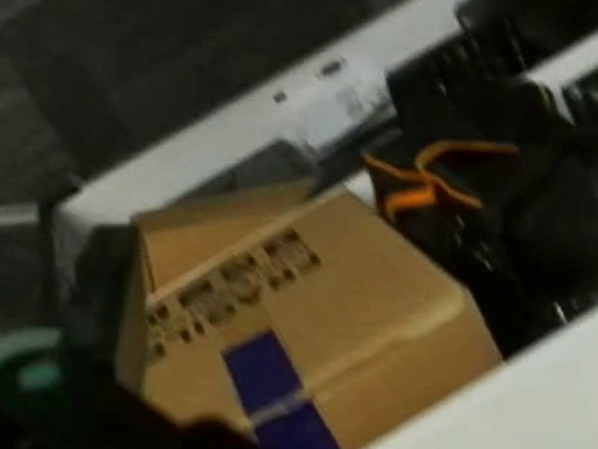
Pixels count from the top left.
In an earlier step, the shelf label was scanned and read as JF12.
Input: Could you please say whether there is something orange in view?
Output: Yes, there is.
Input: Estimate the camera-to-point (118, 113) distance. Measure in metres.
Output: Maybe 1.70 m.
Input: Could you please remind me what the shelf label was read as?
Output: The shelf label was read as JF12.
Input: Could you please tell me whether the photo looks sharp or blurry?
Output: It looks blurry.
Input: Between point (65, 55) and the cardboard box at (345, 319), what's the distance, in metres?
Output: The distance is about 0.99 m.
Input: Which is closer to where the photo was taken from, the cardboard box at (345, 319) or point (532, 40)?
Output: The nearer one is the cardboard box at (345, 319).
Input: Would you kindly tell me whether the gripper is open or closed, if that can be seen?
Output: It can't be clearly seen.
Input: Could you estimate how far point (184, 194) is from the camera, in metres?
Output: 1.45 m.
